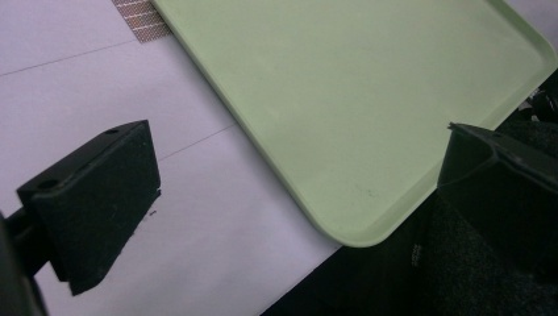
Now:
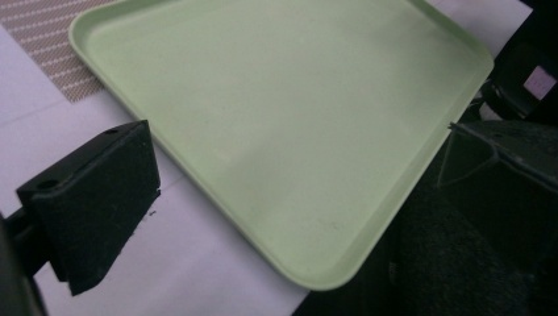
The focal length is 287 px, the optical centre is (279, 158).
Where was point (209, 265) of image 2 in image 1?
[251, 206]
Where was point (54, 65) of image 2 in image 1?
[129, 7]
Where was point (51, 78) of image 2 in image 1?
[126, 18]
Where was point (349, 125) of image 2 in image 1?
[396, 103]
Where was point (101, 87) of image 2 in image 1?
[169, 32]
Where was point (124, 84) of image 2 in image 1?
[188, 33]
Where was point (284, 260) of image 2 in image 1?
[320, 214]
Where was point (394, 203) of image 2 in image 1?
[432, 182]
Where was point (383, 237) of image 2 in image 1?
[412, 219]
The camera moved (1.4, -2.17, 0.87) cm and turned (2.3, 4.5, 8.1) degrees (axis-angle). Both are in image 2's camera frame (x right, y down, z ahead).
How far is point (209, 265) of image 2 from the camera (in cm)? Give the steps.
In image 1: (251, 206)
Lens distortion: small
Corrected for the turn = (251, 206) rotated by (-2.3, -4.5, -8.1) degrees = (236, 224)
Shift in y = 224 - 265 = -41 px
Pixels from centre = 224 - 158 = 66 px
Depth = (focal length * move down - pixels from centre * move ahead) / shift = (287 * (-2.17) - 66 * 0.87) / (-41) = (-622.79 - 57.42) / (-41) = -680.21 / (-41) = 16.6 cm
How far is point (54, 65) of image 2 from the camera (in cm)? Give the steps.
In image 1: (129, 7)
Lens distortion: small
Corrected for the turn = (129, 7) rotated by (-2.3, -4.5, -8.1) degrees = (82, 39)
Shift in x = 82 - 54 = 28 px
Pixels from centre = 82 - 279 = -197 px
Depth = (focal length * move right - pixels from centre * move ahead) / shift = (287 * 1.4 - (-197) * 0.87) / 28 = (401.8 - (-171.39)) / 28 = 573.19 / 28 = 20.5 cm
